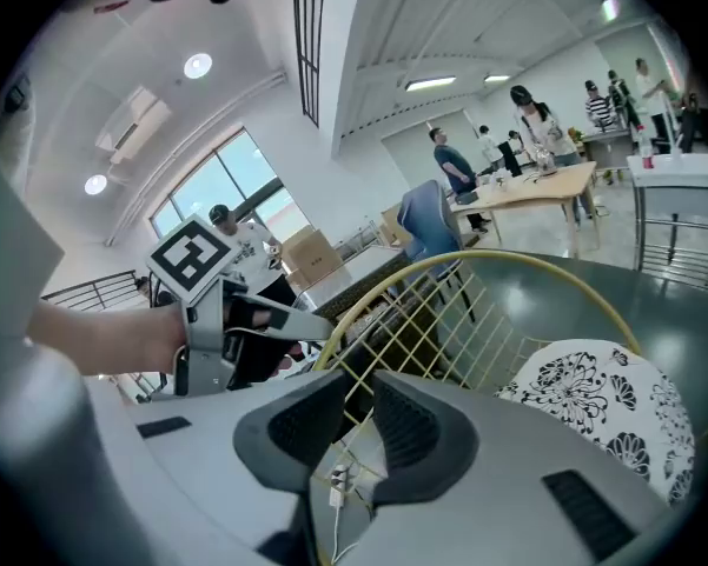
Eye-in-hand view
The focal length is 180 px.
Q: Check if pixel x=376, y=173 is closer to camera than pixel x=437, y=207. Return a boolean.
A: false
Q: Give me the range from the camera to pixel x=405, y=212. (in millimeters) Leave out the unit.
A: 1154
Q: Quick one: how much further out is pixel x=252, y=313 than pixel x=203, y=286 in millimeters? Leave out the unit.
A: 37
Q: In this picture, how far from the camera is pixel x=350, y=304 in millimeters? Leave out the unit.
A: 694
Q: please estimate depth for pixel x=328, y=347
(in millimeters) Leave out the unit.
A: 207
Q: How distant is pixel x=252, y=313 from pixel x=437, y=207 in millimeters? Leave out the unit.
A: 889
